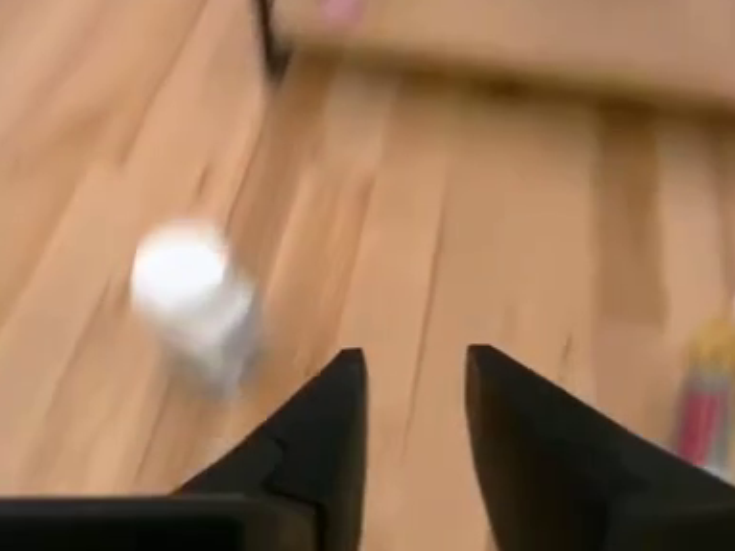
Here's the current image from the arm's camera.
<question>Would a move to the left bring the gripper in line with the small white-capped bottle @ (x=190, y=292)?</question>
<answer>yes</answer>
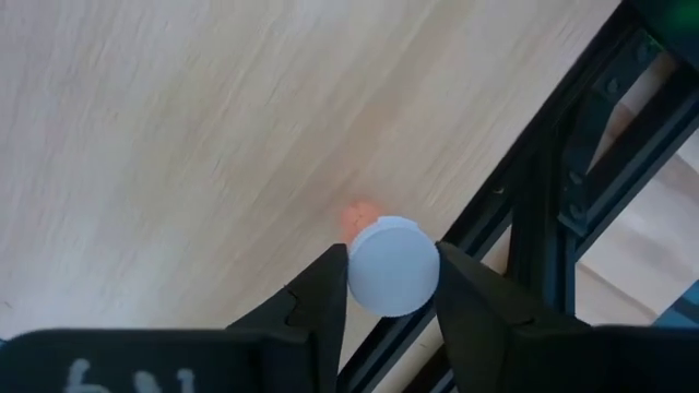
<question>Would a move to the left bring the gripper in line with the black frame rail?</question>
<answer>no</answer>
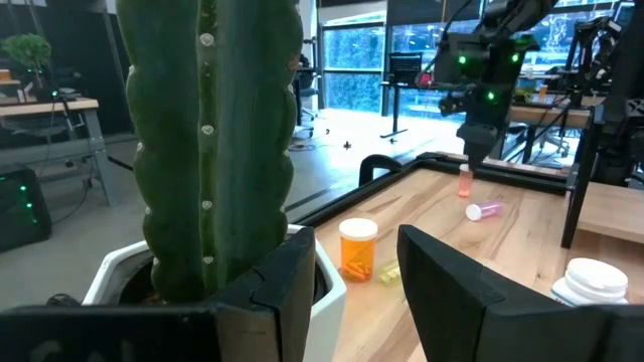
<question>Would a move to the left bring the gripper in line with the orange bottle @ (x=358, y=229)?</question>
<answer>no</answer>
